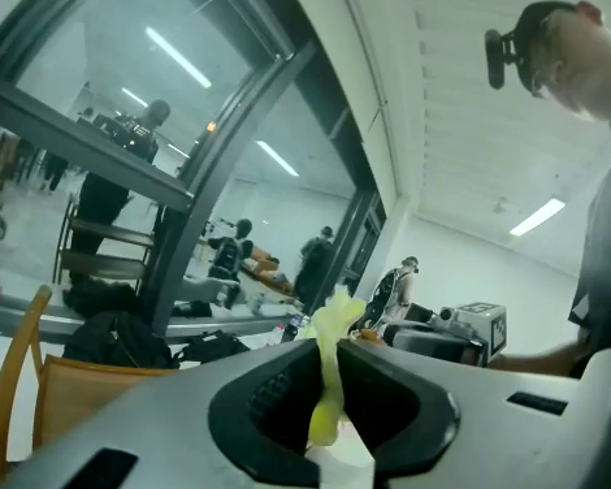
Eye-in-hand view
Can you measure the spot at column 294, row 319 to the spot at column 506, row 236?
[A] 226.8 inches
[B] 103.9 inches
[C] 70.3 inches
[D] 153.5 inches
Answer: D
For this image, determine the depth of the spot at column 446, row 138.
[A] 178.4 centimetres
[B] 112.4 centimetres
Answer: A
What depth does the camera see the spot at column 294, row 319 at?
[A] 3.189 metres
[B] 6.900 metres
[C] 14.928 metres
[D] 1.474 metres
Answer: D
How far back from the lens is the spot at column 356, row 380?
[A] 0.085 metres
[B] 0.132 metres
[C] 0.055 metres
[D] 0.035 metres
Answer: A
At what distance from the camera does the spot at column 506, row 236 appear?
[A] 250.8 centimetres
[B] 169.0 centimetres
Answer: A
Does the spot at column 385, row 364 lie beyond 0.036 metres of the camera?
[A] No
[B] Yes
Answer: B
